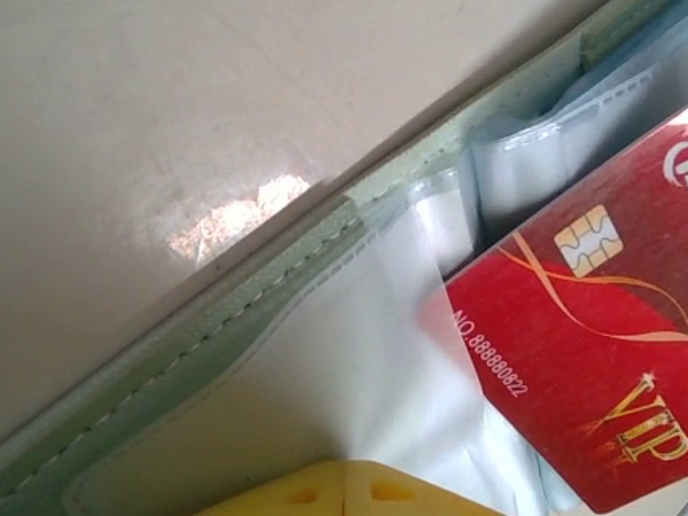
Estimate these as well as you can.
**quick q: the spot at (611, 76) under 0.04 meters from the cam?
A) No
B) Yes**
A

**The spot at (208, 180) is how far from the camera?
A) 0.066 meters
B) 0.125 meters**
A

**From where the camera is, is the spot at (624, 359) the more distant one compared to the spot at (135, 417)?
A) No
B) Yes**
B

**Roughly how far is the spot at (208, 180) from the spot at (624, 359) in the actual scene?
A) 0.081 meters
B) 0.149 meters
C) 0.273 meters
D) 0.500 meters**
A

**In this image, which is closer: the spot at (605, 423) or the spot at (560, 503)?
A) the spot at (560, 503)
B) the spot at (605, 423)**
B

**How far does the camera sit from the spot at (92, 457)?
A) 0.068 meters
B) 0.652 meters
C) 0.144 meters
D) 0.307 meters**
A

